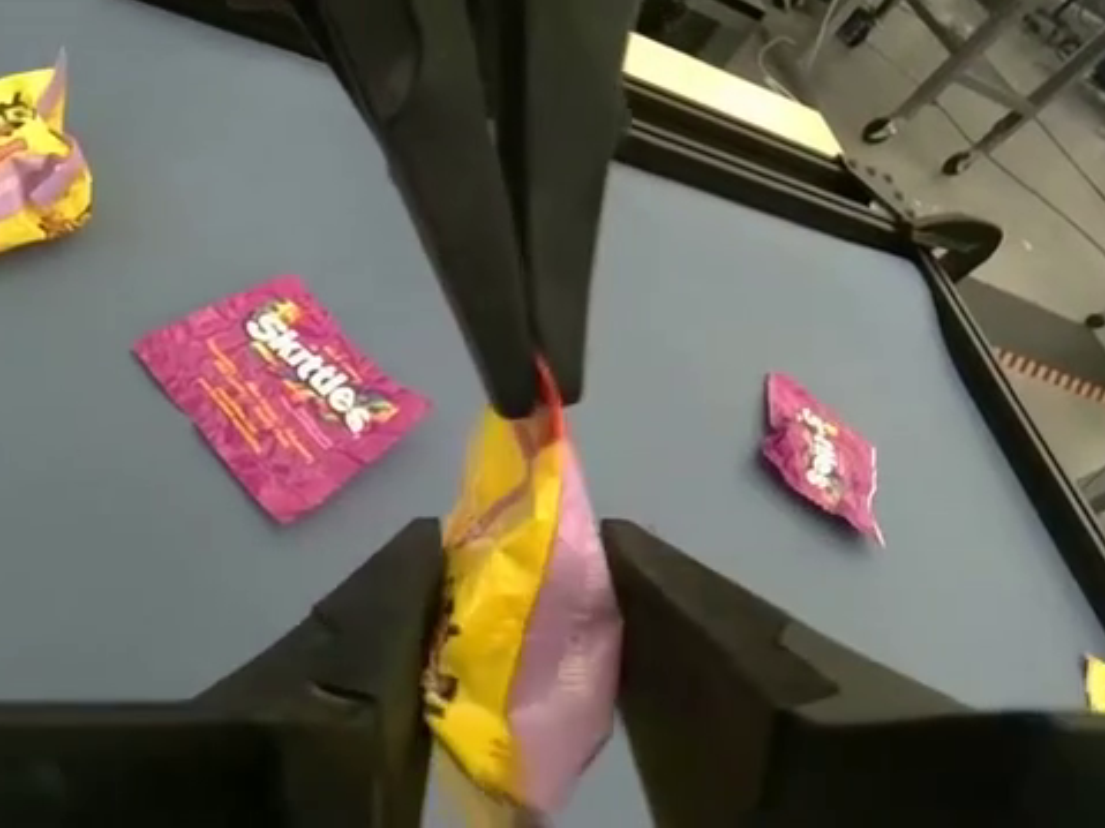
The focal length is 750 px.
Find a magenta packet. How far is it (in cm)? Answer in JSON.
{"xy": [301, 414], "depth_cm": 26.1}
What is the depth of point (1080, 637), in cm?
39.3
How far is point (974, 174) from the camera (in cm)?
353.4
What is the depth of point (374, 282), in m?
0.32
